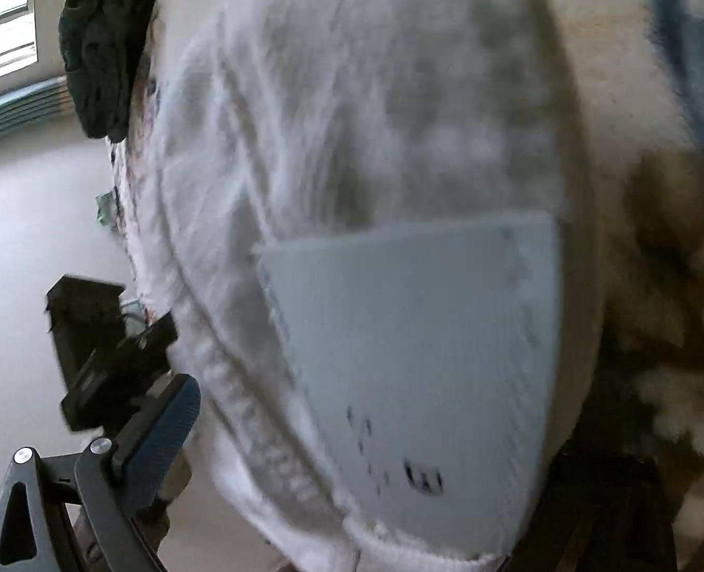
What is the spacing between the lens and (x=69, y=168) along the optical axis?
4.633 feet

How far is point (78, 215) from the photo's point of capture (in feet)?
4.88

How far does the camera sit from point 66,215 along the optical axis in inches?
56.30

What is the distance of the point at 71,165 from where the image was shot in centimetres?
141.5

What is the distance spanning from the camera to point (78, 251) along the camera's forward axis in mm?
1501
